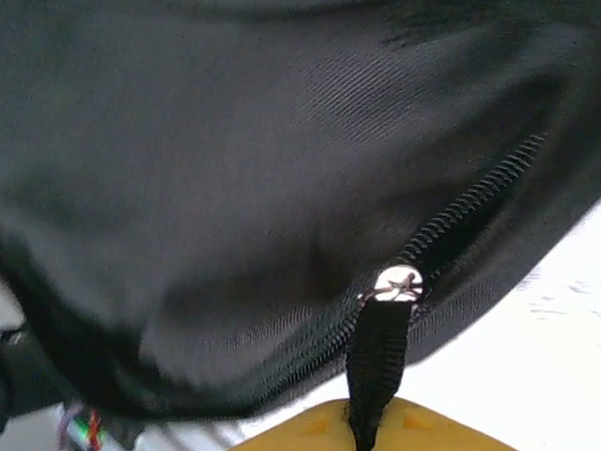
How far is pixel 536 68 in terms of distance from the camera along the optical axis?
159mm

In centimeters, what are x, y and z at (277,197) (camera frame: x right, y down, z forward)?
(-0.8, -1.1, 19.9)

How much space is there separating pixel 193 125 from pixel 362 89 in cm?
7.5

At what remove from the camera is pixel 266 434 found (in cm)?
7.7

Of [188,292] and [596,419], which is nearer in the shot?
[596,419]

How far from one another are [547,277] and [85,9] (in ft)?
0.75

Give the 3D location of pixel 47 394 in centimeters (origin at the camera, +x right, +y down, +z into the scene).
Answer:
(-19.9, 13.3, 42.9)

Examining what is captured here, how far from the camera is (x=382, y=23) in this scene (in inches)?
7.19

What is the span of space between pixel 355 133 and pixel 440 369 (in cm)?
11.6

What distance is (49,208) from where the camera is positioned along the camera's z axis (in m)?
0.26

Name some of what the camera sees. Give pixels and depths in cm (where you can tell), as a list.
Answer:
- black zip pull strap (379, 354): 9.2 cm
- metal slider (398, 285)

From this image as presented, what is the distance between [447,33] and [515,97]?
0.03 meters

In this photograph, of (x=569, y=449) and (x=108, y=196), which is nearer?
(x=569, y=449)

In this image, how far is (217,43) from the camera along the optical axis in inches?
8.42

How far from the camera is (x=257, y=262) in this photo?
20.2 centimetres

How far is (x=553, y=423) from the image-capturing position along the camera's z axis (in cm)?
19.4

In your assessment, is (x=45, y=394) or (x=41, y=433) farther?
(x=41, y=433)

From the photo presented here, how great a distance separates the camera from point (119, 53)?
235mm
